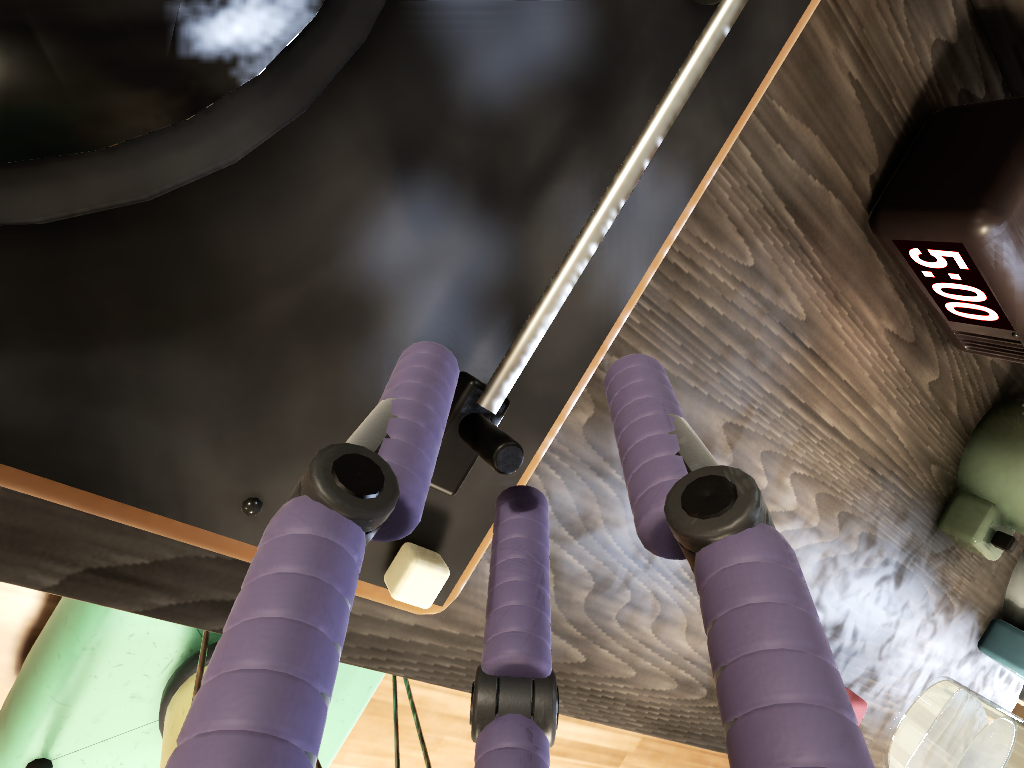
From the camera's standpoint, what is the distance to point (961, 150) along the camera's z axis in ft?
0.95

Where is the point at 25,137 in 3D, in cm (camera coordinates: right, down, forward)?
(-8.8, -4.5, 10.6)

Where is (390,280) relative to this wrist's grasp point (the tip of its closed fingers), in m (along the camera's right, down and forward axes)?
(-0.036, -0.042, 0.026)

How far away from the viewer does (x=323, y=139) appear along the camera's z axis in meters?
0.14

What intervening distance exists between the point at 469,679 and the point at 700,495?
0.24 m

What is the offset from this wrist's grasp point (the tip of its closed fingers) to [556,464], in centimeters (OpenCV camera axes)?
(1.7, 2.3, 14.3)

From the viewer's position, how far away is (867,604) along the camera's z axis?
43.2cm

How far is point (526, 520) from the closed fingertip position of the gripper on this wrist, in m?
0.02

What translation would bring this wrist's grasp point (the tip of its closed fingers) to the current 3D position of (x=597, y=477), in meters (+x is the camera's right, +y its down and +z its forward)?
(0.038, 0.031, 0.156)

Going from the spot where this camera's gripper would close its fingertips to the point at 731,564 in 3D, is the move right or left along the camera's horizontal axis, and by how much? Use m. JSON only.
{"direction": "right", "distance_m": 0.025}

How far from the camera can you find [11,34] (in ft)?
0.33

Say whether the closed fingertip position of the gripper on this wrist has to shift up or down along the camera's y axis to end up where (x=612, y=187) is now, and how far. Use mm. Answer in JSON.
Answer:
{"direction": "up", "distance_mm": 64}

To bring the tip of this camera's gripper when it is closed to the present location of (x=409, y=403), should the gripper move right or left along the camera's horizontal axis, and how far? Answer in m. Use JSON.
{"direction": "left", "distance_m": 0.022}

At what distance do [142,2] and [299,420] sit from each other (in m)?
0.09

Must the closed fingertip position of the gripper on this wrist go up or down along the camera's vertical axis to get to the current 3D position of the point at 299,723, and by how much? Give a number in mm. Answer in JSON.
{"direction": "down", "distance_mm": 19}

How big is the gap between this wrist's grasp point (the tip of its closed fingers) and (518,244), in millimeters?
68

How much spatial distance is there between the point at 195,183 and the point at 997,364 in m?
0.52

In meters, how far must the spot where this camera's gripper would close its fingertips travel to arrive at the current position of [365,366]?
0.06

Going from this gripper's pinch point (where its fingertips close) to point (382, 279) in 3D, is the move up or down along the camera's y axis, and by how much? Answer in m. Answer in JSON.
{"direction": "up", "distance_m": 0.042}

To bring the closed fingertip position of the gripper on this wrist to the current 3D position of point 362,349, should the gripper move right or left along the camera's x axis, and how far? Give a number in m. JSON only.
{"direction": "left", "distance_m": 0.044}
